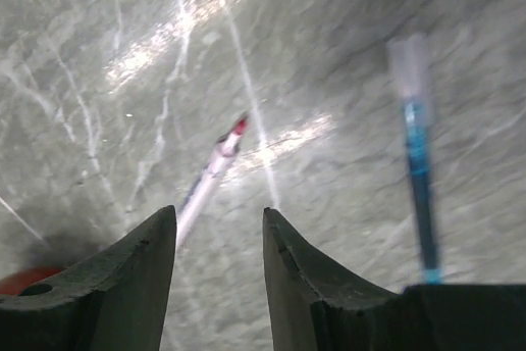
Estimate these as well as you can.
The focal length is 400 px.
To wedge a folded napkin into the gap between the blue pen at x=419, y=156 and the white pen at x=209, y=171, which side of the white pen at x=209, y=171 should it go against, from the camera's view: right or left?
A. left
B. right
B. right
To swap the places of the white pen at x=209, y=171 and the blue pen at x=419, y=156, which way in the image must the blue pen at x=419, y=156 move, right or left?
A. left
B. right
A. left
